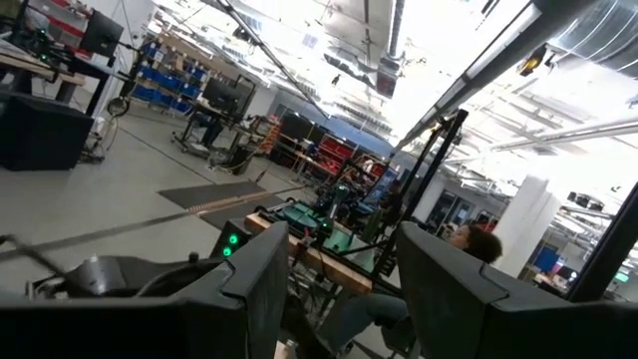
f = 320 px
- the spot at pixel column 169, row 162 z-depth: 4.71 metres
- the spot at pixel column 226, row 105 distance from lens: 5.61 metres
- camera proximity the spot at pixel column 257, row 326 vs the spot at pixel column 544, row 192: the spot at pixel column 257, row 326
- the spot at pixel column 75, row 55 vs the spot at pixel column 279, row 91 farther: the spot at pixel column 279, row 91
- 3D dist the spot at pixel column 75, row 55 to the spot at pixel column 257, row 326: 4.30 metres
